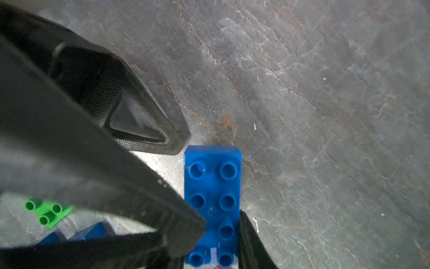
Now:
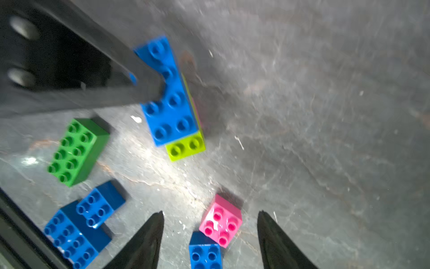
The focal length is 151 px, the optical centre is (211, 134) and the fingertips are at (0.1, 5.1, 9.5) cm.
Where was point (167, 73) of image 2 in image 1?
[231, 198]
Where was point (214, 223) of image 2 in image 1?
out of view
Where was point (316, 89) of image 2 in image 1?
[344, 197]
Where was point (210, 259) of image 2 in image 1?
out of view
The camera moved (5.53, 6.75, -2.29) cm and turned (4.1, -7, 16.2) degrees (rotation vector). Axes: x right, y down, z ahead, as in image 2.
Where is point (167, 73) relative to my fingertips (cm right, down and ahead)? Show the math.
Same point in image 1: (231, 198)
Lens distortion: small
Corrected for the turn = (231, 198) rotated by (-4.1, 7, -16.2) degrees = (271, 202)
Disparity in y = 202 - 73 = 129 px
Pixels from centre = 202 - 134 = 68 px
Depth = (focal length × move down - pixels from centre × move ahead) / disparity = (151 × 6.75 - 68 × (-2.29)) / 129 = (1019.25 - (-155.72)) / 129 = 1174.97 / 129 = 9.1 cm
Right of the camera ≈ -2.6 cm
Down from the camera ≈ -3.4 cm
Offset = (right, down, depth) - fingertips = (-2.6, -3.4, 9.1) - (0.1, 5.1, 9.5) = (-2.7, -8.5, -0.4) cm
Between the fingers? no
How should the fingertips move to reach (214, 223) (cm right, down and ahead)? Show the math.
Same point in image 1: out of view, so can't triangulate
Depth ≈ 14.6 cm
Right of the camera ≈ 0.3 cm
Down from the camera ≈ 8.0 cm
Offset = (right, down, depth) - fingertips = (0.3, 8.0, 14.6) - (0.1, 5.1, 9.5) = (0.2, 2.9, 5.1) cm
Between the fingers? no
